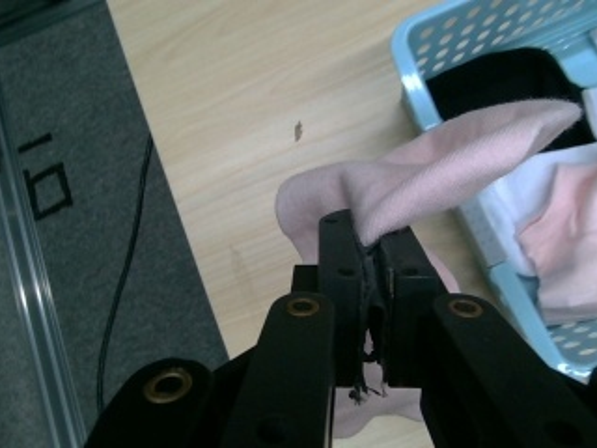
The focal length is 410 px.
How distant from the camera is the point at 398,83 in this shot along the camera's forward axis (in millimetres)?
309

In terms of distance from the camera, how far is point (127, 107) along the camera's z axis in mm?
1066

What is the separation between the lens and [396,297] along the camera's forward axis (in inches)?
3.13

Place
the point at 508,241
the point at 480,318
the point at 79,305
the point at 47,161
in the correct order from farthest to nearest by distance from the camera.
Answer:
the point at 47,161 > the point at 79,305 > the point at 508,241 > the point at 480,318

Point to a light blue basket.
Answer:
(413, 71)

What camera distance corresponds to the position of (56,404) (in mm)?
993

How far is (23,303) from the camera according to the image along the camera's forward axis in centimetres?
104.4

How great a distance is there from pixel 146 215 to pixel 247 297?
31.06 inches

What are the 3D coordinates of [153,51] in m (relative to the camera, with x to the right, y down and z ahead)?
(-0.122, -0.146, 0.350)

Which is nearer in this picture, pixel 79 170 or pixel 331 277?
pixel 331 277

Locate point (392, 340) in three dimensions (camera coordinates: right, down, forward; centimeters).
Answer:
(1.9, 2.4, 8.1)

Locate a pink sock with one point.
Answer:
[413, 176]

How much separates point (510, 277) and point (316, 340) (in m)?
0.17

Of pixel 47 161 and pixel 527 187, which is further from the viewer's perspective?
pixel 47 161

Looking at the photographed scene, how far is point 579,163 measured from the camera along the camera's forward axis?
25.9 cm

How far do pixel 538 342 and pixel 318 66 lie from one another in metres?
0.25

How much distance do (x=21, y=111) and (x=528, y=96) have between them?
4.108ft

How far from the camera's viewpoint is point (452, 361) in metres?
0.06

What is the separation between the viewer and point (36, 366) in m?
1.01
